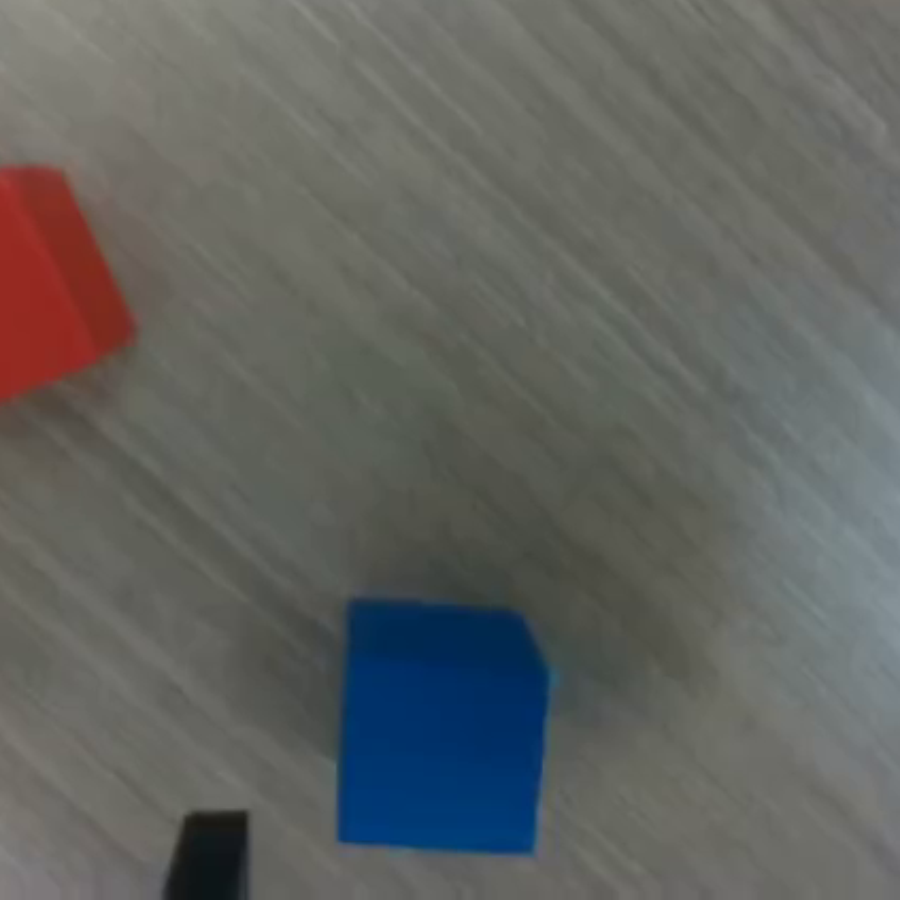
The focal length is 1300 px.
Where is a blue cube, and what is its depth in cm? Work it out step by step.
Pixel: (447, 681)
Opposite edges: (434, 846), (451, 607)
Size in the image = sqrt((451 - 434)^2 + (846 - 607)^2) = 240 px
True size: about 3.3 cm
Depth = focal length * true size / size in the image = 1300 * 3.3 / 240 = 17.9 cm
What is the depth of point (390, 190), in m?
0.18
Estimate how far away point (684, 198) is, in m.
0.18
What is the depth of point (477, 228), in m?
0.18
